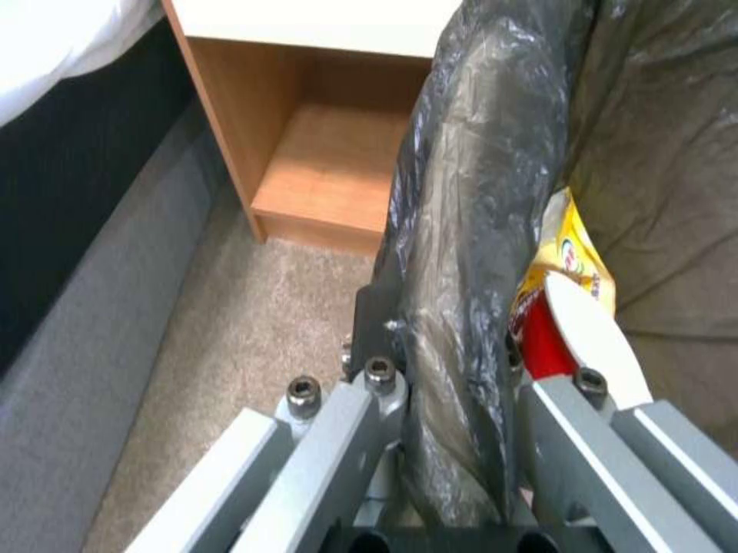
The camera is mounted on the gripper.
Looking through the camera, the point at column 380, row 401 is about ten centimetres away.
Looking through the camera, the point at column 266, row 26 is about thirty-seven centimetres away.
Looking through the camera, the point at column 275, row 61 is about fifty-nine centimetres away.
